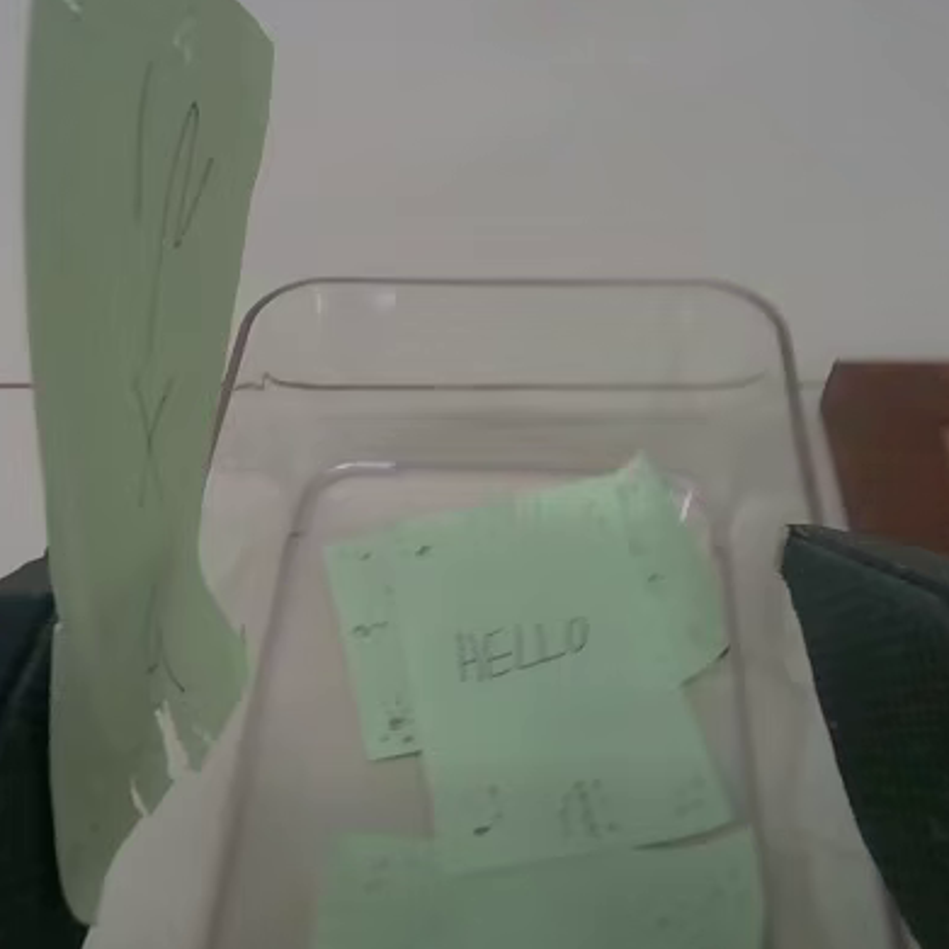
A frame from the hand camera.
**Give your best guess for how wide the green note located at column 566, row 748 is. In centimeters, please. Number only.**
4.6

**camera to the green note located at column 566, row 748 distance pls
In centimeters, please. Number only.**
17.7

